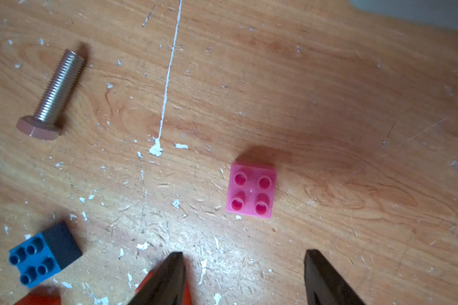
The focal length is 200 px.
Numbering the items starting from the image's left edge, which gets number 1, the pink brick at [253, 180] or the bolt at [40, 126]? the bolt
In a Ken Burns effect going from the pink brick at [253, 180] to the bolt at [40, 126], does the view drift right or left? left
